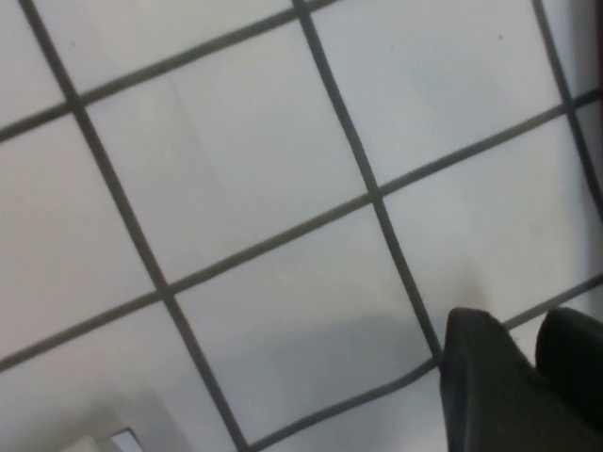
the surface at (400, 266) depth estimate (centimeters) = 12
measured depth of the surface at (350, 29) (centimeters) = 12
the surface at (203, 378) depth from viewpoint (centimeters) = 12
range to the surface at (235, 114) (centimeters) = 12
the surface at (598, 56) distance to camera (centimeters) = 12
Distance (the surface at (169, 255), the surface at (400, 266)) (centimeters) = 5
